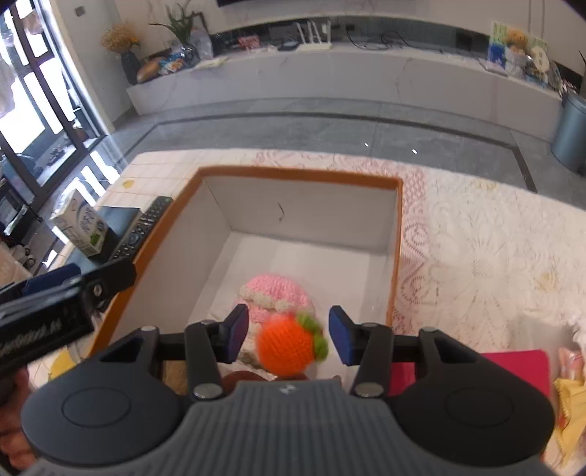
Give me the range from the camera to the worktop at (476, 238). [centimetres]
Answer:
29.7 cm.
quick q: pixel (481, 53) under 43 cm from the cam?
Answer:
No.
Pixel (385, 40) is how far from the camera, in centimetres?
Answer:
120.6 cm.
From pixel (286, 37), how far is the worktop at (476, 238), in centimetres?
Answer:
171.9 cm.
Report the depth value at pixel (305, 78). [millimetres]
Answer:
1384 mm.
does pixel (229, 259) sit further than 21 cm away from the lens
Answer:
Yes.
